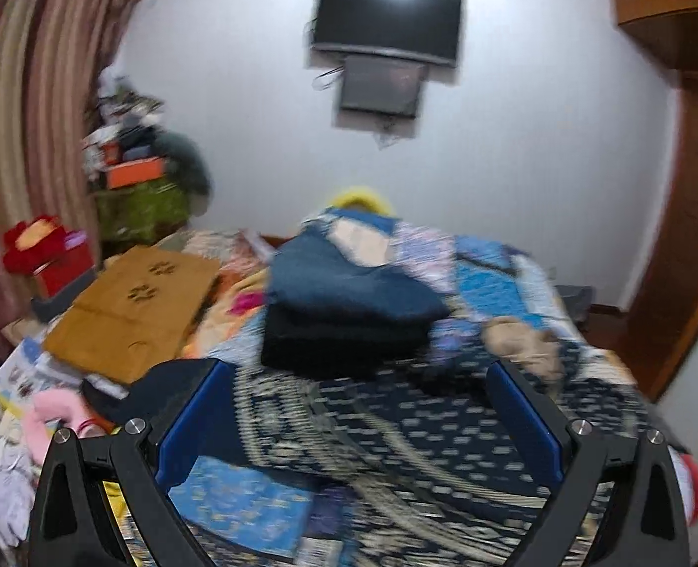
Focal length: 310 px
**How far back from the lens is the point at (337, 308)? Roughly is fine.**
36 cm from the camera.

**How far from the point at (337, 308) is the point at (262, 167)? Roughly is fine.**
roughly 138 cm

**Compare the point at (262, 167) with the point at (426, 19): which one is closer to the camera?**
I'd say the point at (426, 19).

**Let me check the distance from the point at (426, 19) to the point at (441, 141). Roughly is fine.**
Best guess: 65 cm.

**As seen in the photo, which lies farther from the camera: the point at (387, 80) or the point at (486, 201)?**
The point at (486, 201) is deeper.

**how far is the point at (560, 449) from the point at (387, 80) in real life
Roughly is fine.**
roughly 149 cm

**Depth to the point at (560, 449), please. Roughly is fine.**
Estimated at 6 cm.

